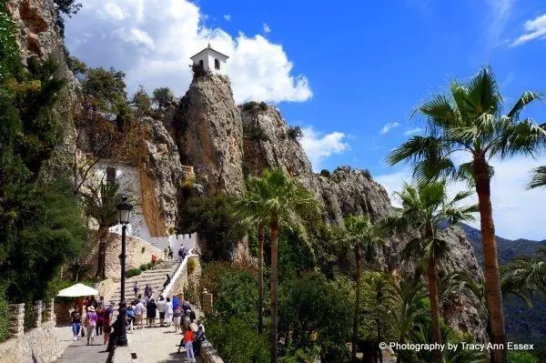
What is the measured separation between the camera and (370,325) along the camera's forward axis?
102 ft

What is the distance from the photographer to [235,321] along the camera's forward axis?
15.6 m

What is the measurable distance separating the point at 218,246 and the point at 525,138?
33794 mm

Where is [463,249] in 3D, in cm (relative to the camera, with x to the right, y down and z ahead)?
(2484, 889, 5797)

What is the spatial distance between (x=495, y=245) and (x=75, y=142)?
29.5 m

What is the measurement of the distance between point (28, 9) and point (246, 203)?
2129cm

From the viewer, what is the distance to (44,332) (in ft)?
48.6

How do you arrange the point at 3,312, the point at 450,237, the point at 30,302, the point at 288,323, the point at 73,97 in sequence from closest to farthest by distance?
the point at 3,312, the point at 30,302, the point at 288,323, the point at 73,97, the point at 450,237

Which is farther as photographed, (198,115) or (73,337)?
(198,115)

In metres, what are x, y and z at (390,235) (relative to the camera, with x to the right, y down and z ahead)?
(3.62, 1.65, 13.69)

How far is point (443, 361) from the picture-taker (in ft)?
44.2

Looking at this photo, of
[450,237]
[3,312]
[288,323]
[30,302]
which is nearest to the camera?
[3,312]

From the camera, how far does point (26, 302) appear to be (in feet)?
46.6

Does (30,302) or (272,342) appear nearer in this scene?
(30,302)

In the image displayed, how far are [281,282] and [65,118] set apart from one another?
58.7 feet

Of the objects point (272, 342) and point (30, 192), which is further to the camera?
point (272, 342)

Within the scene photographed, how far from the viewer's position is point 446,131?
8297 mm

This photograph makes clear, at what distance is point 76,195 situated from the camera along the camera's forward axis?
28.9m

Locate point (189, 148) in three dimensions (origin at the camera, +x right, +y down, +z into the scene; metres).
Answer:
(-8.74, -3.44, 46.72)

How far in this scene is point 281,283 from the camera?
30.0 metres

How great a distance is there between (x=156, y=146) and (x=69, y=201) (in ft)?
79.2

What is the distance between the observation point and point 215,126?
4650 cm

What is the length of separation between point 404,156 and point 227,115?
4159 centimetres
